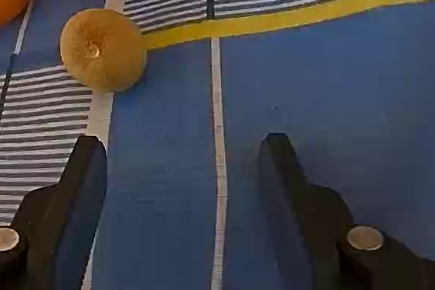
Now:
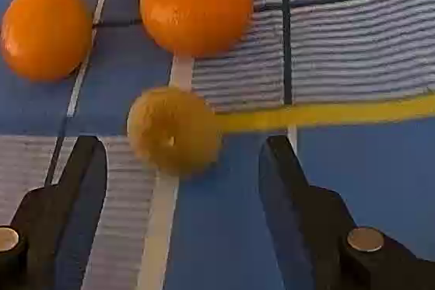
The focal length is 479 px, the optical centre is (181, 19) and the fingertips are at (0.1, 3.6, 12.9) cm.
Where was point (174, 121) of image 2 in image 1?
[99, 34]
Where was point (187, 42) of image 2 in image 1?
out of view
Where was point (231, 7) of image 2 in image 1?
out of view
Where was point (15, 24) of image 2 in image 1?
out of view
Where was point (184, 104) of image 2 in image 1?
[107, 19]
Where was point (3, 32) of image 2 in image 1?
out of view
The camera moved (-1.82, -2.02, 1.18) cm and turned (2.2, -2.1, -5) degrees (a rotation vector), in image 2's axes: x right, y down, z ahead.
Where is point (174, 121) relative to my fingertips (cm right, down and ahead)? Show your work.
Match in image 1: (99, 34)
Lens distortion: small
With the camera's turn undone = (99, 34) rotated by (-2.2, 2.1, 5) degrees = (115, 46)
Shift in y = 46 - 121 = -75 px
Pixels from centre = 46 - 19 = 27 px
Depth = (focal length · move down - pixels from centre · move ahead) / shift = (479 · (-2.02) - 27 · 1.18) / (-75) = (-967.58 - 31.86) / (-75) = -999.44 / (-75) = 13.3 cm
Right of the camera = (x - centre x) · depth / focal length = (174 - 181) · 13.3 / 479 = -0.2 cm
Down from the camera = (y - centre y) · depth / focal length = (121 - 19) · 13.3 / 479 = 2.8 cm
Offset = (right, down, depth) - fingertips = (-0.2, 2.8, 13.3) - (0.1, 3.6, 12.9) = (-0.3, -0.8, 0.4) cm
Would closing now pinch that exact spot? maybe
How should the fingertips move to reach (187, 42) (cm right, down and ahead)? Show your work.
Match in image 1: out of view, so can't triangulate
Estimated depth ≈ 15.7 cm
Right of the camera = (x - centre x) · depth / focal length = (187 - 181) · 15.7 / 479 = 0.2 cm
Down from the camera = (y - centre y) · depth / focal length = (42 - 19) · 15.7 / 479 = 0.8 cm
Offset = (right, down, depth) - fingertips = (0.2, 0.8, 15.7) - (0.1, 3.6, 12.9) = (0.1, -2.8, 2.8) cm
Would closing now pinch that exact spot? no
